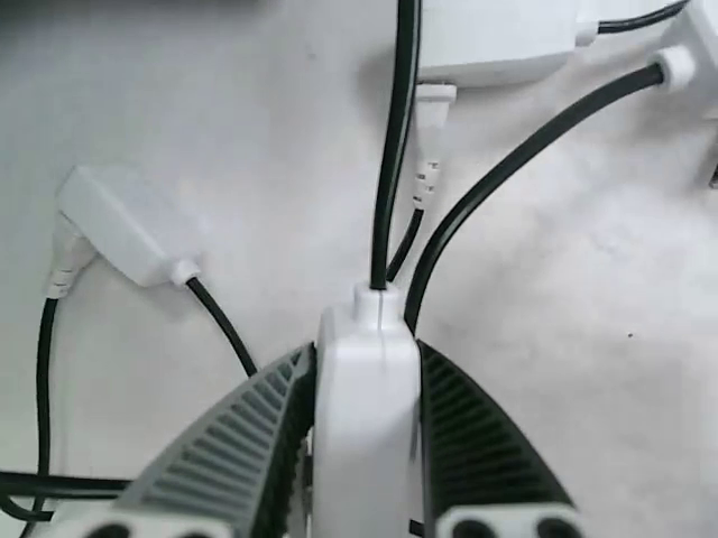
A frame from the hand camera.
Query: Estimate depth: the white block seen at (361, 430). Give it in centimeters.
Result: 10.7cm
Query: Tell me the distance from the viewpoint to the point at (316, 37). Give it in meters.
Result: 0.158m
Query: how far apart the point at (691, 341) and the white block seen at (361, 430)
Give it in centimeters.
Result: 11.2cm
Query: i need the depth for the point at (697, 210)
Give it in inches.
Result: 5.8in
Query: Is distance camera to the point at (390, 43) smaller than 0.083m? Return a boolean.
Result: false
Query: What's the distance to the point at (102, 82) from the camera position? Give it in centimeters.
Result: 17.3cm
